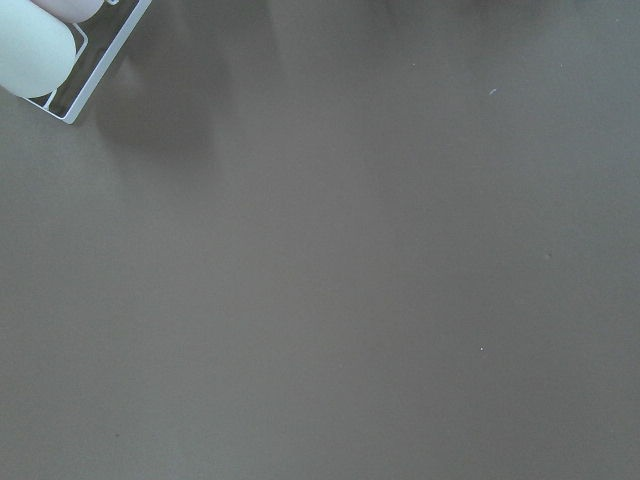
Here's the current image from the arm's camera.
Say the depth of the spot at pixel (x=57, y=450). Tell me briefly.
The distance from the camera to the spot at pixel (x=57, y=450) is 443 mm.
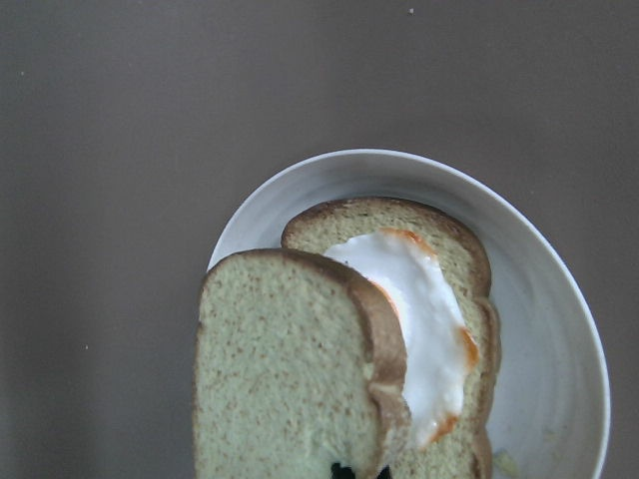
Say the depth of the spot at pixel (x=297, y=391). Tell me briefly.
The distance from the camera to the spot at pixel (x=297, y=391) is 162 mm.
